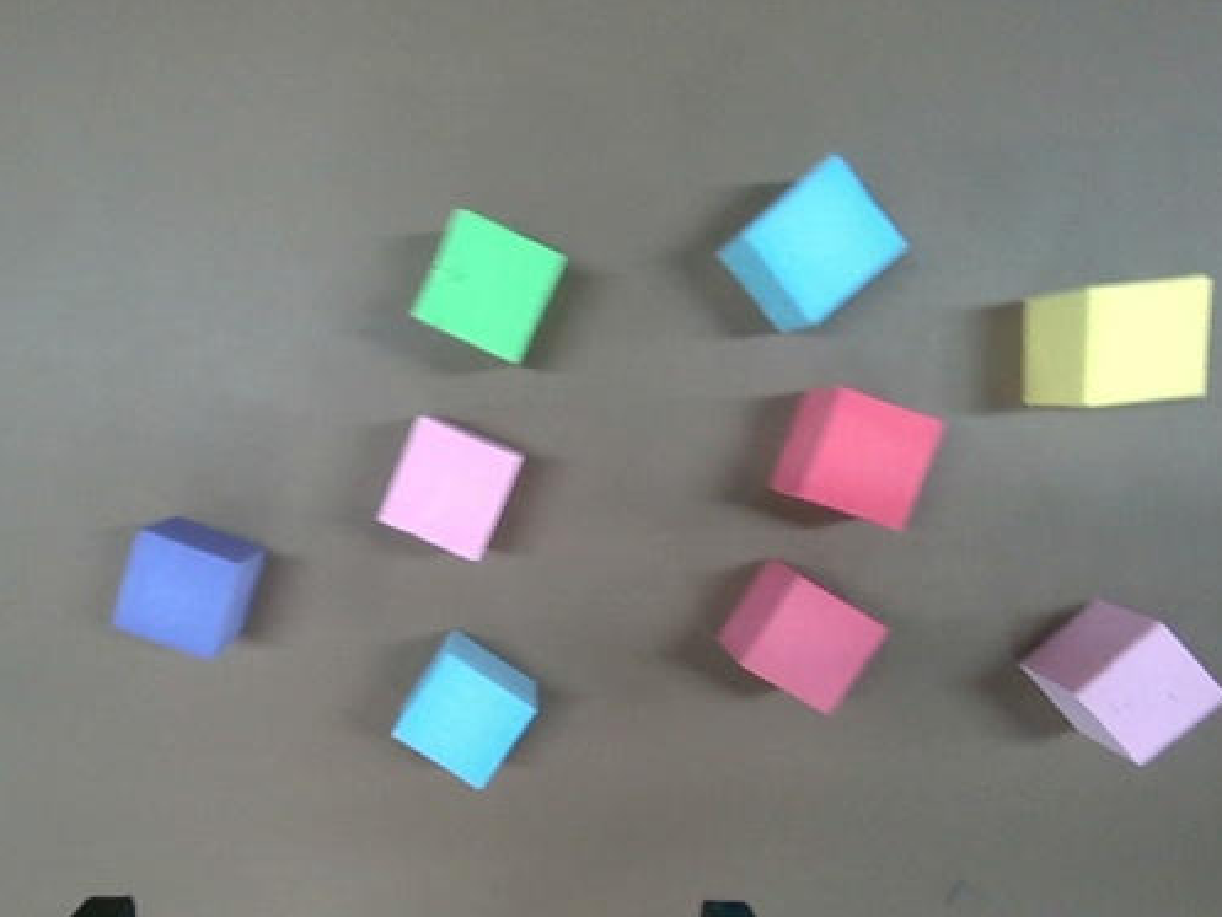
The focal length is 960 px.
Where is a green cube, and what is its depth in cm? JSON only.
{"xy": [490, 286], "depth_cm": 49.6}
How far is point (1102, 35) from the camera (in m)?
0.518
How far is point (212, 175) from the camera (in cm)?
54.6
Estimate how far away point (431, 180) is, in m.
0.544
